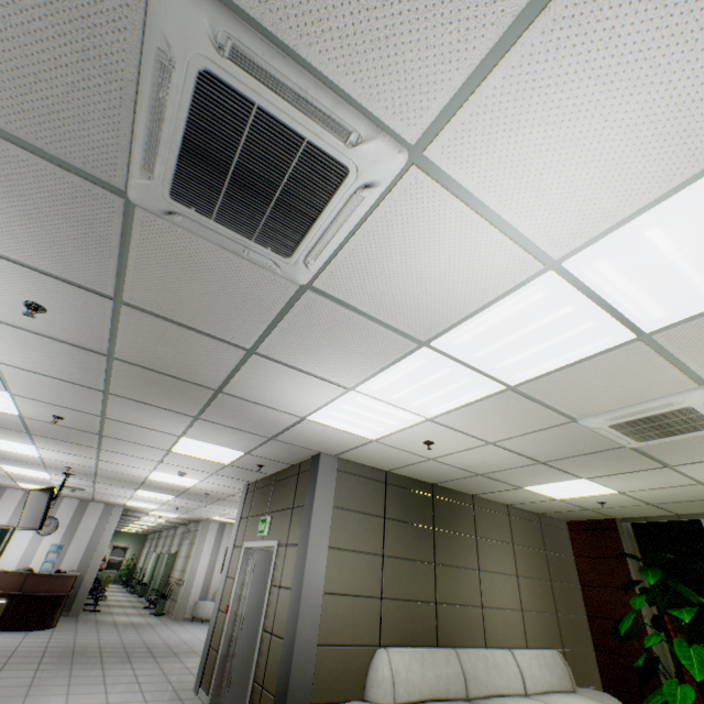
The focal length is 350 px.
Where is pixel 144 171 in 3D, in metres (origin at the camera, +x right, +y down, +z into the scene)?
(-0.94, -0.82, 1.60)

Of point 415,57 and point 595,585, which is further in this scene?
point 595,585

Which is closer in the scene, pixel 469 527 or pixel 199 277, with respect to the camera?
pixel 199 277

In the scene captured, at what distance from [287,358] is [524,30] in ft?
7.88

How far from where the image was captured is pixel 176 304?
2488 mm

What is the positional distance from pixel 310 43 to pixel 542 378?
2706 mm

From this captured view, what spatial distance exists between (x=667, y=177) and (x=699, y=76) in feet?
1.23

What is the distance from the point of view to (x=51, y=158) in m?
1.66

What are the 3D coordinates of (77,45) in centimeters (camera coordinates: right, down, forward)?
(-99, -110, 127)

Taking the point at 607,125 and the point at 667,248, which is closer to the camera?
the point at 607,125

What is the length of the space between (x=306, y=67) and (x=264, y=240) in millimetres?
793

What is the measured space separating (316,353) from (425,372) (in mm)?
924

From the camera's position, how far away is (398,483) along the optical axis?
5680mm

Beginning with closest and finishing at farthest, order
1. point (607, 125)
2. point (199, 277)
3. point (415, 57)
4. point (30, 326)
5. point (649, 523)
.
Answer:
point (415, 57) < point (607, 125) < point (199, 277) < point (30, 326) < point (649, 523)

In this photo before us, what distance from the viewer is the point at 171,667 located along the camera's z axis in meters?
7.00

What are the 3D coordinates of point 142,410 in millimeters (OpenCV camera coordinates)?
(-2598, 729, 4363)

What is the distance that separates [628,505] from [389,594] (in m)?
4.49

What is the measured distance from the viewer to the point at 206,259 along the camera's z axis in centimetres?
209

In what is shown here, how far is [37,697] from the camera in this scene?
16.1ft

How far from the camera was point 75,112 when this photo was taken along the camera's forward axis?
1.46 meters

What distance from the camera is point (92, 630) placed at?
9453 millimetres

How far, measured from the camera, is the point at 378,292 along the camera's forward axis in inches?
86.4

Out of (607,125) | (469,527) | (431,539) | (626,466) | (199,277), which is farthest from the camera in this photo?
(469,527)
